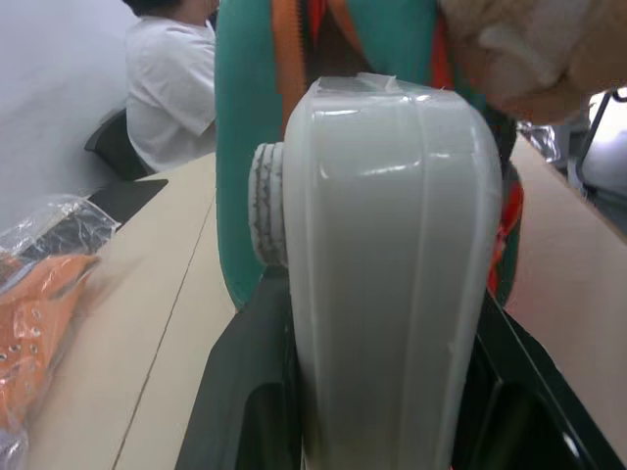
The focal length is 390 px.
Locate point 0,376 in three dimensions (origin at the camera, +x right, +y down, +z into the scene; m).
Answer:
(-0.263, 0.118, 0.321)

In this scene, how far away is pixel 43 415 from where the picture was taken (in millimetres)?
355

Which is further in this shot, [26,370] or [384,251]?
[26,370]

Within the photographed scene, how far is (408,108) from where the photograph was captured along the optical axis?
0.061 metres

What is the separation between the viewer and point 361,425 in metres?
0.060

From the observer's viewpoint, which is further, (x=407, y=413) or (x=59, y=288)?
(x=59, y=288)

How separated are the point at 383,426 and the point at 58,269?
46.7 centimetres

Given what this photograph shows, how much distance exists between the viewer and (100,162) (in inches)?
34.51

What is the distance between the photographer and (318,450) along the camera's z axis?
63 millimetres

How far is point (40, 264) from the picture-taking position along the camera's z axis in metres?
0.414

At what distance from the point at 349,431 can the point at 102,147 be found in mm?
976

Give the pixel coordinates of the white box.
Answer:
(392, 275)

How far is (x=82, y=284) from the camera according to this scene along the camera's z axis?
43.4 centimetres

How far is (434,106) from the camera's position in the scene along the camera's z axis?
0.200ft

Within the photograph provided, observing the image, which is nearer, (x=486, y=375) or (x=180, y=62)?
(x=486, y=375)

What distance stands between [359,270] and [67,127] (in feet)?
3.172

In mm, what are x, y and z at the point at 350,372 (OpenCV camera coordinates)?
(5, 20, 58)

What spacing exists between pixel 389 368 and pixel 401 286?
0.013 meters
